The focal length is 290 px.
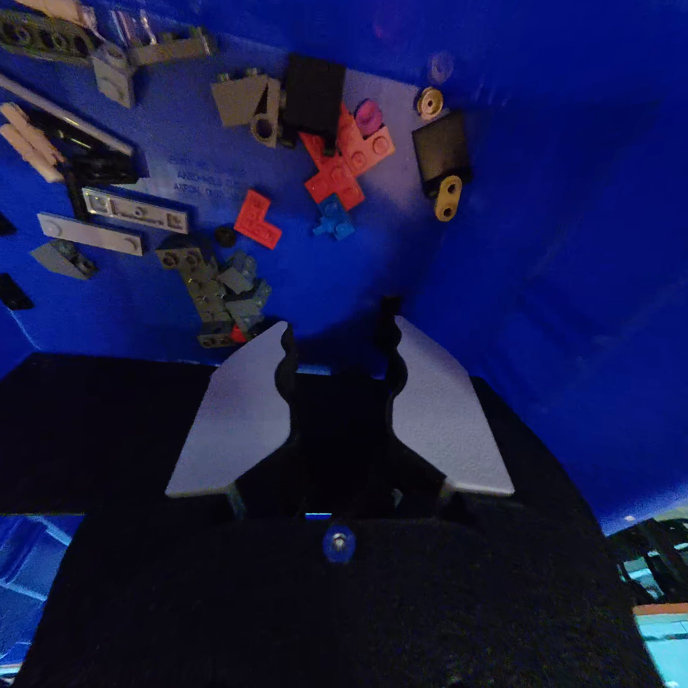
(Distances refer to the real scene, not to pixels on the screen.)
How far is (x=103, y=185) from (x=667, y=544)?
2.469 metres

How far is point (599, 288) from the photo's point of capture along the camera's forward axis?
0.207 feet

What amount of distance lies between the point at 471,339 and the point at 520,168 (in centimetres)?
5.4

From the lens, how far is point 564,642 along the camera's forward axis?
0.130ft

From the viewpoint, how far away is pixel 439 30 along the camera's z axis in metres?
0.061

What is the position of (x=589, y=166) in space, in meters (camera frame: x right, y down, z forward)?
(0.056, -0.041, 0.066)

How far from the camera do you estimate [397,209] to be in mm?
113

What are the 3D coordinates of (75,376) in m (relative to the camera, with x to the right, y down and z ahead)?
(-0.133, 0.016, 0.142)

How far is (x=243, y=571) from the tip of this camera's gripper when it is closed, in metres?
0.109

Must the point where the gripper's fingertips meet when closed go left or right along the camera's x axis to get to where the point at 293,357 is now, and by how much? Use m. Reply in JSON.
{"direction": "left", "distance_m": 0.020}

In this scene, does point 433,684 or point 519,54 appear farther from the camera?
point 519,54

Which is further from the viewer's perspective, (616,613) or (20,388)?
(20,388)

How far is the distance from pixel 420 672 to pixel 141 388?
156 mm

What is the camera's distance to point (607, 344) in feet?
0.202

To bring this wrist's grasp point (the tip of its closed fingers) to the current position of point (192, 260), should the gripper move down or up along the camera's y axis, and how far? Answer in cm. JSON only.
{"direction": "up", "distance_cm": 2.4}

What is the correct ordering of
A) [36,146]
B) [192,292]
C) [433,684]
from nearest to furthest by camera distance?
[433,684] < [36,146] < [192,292]

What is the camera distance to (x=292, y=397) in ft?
0.509

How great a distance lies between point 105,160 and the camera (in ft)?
0.303

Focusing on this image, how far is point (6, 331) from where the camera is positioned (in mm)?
134

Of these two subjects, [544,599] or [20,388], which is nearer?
[544,599]

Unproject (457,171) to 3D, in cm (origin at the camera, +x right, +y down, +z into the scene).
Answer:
(4.0, -6.1, 10.2)

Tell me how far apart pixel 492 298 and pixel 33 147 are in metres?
0.152

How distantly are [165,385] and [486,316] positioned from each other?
15.2 centimetres

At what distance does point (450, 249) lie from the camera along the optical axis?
0.116m

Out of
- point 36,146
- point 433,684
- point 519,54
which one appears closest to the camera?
point 433,684

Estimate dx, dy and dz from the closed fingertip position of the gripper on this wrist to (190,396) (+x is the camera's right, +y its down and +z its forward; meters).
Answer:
(-0.077, 0.036, 0.003)

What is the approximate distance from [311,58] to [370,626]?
12.6 centimetres
